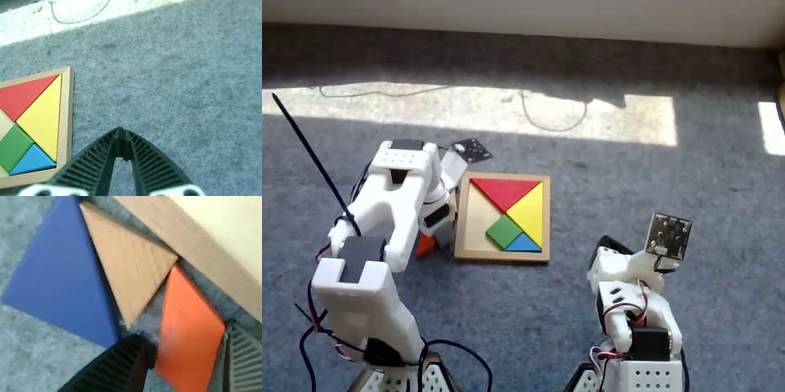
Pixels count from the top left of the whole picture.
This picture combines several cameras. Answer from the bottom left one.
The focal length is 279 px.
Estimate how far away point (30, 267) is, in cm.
9.0
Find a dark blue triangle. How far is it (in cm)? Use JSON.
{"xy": [60, 279], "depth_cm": 9.2}
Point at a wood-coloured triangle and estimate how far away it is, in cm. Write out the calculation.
Pixel: (128, 264)
Edges: (102, 266), (160, 243)
Size in pixels = √((160 − 102)² + (266 − 243)²) = 62 px
Physical size ≈ 2.1 cm
Depth = focal length × physical size ÷ size in pixels = 279 × 2.1 ÷ 62 = 9.4 cm
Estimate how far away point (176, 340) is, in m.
0.110
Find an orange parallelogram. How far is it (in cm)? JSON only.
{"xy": [186, 344], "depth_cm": 11.0}
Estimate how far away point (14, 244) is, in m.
0.093
